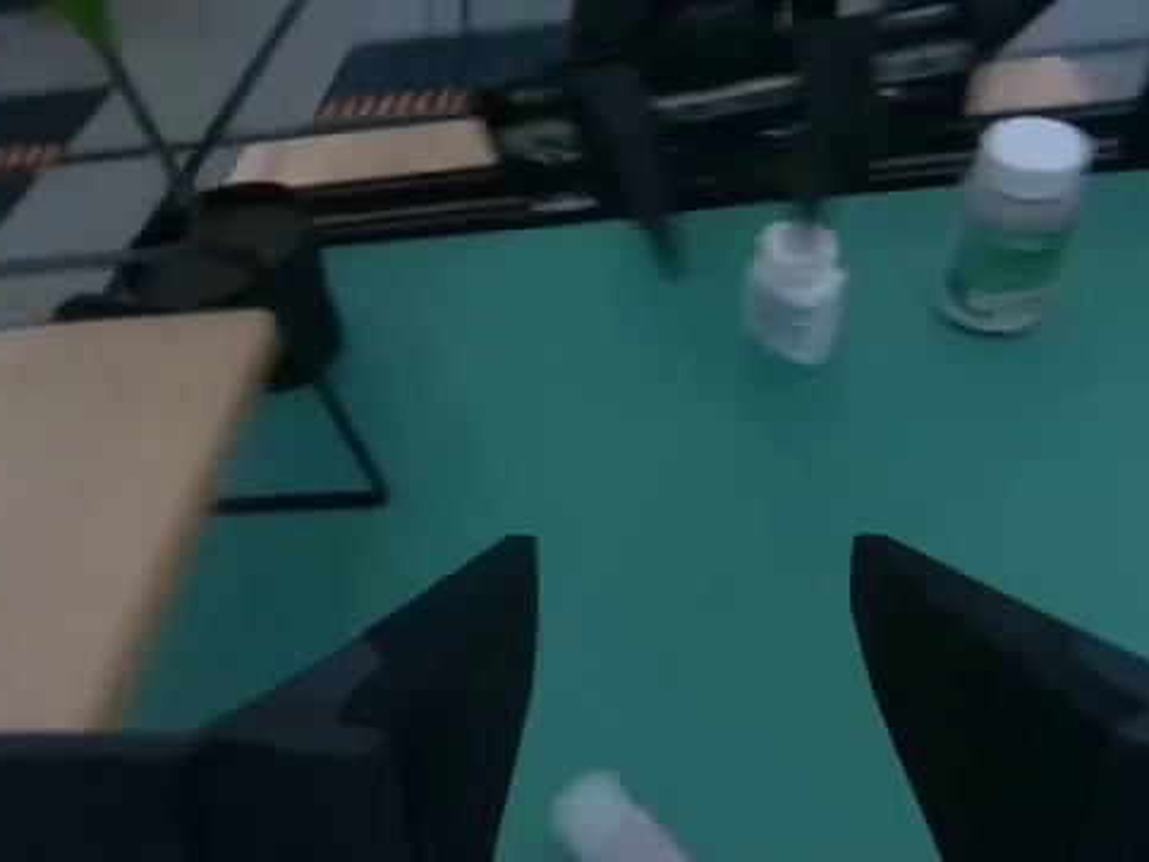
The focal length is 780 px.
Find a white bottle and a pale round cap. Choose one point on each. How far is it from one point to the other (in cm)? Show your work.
White bottle: pixel (793, 310), depth ≈ 44.1 cm
Pale round cap: pixel (1037, 152), depth ≈ 40.5 cm
Offset across the image ≈ 14.4 cm
Depth offset = 44.1 − 40.5 = 3.6 cm
Distance = √(offset across the image² + depth offset²) = √(14.4² + 3.6²) = 14.8 cm
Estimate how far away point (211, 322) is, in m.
0.347
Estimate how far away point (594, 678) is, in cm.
37.4
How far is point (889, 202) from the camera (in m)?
0.575
